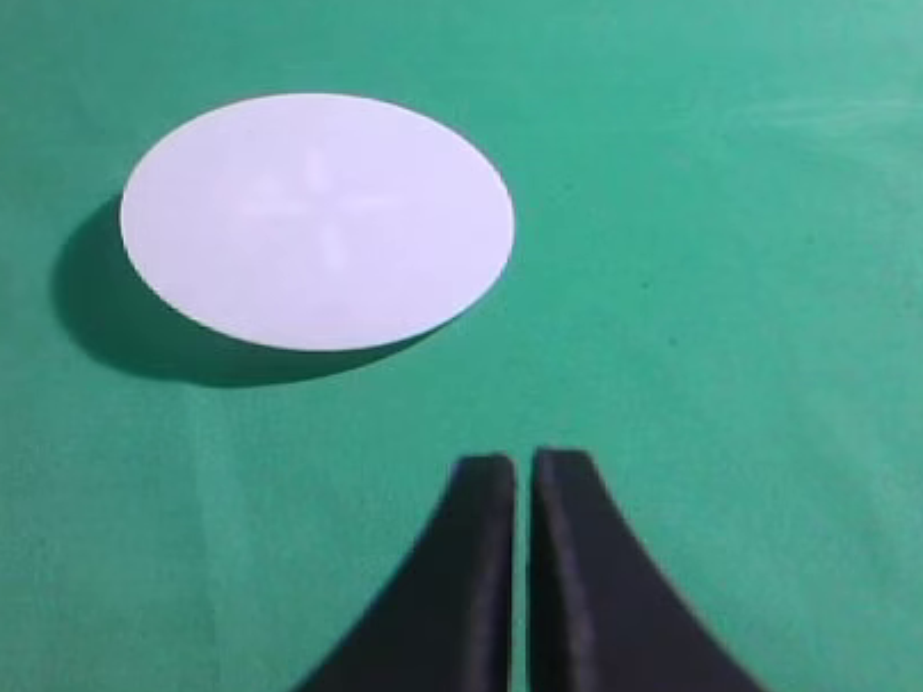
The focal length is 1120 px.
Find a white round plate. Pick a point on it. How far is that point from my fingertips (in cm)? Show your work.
Where the fingertips would meet: at (529, 537), depth: about 12.0 cm
White round plate: at (302, 222), depth: about 34.4 cm
Ahead = object depth - fingertip depth = 34.4 - 12.0 = 22.4 cm
Right of the fingertips: about -6.5 cm
Down from the fingertips: about -3.7 cm
Straight-line distance = sqrt(ahead^2 + right^2 + down^2) = sqrt(22.4^2 + (-6.5)^2 + (-3.7)^2) = 23.6 cm
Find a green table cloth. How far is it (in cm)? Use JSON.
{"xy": [773, 39], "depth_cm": 43.6}
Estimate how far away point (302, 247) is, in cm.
33.6
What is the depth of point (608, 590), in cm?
8.9
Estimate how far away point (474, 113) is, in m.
0.40
